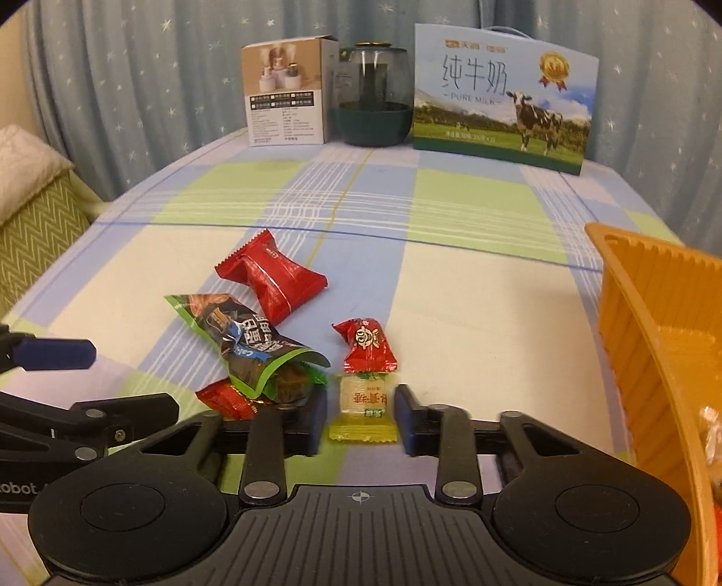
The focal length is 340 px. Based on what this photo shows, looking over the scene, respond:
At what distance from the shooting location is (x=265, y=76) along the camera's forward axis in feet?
1.379

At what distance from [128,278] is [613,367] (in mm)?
391

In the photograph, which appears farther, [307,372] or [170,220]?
[170,220]

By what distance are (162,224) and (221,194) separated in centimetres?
8.1

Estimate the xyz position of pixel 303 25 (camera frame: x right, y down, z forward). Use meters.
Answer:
(-0.120, -0.603, 0.513)

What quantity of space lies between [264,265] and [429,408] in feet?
0.502

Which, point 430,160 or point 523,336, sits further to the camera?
point 430,160

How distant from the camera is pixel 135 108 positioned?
0.720 m

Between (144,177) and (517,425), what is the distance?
1202 mm

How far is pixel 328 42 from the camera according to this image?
1.347ft

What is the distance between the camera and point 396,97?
421 millimetres

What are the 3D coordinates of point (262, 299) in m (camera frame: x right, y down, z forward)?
(-0.062, -0.008, 0.210)

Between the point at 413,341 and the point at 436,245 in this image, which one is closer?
the point at 413,341

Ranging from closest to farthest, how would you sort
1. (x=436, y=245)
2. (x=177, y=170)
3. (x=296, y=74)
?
(x=436, y=245)
(x=296, y=74)
(x=177, y=170)

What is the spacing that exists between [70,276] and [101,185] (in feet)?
3.324

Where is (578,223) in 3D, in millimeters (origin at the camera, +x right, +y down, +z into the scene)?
(239, -96, 306)

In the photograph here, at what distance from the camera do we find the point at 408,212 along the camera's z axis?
1.024 feet

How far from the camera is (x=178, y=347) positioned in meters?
0.200

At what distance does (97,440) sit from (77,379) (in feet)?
0.492

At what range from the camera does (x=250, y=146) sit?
1.661 feet

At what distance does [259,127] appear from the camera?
0.481 m

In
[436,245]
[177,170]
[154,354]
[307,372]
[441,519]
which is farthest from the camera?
[177,170]

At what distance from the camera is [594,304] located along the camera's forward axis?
21.9cm
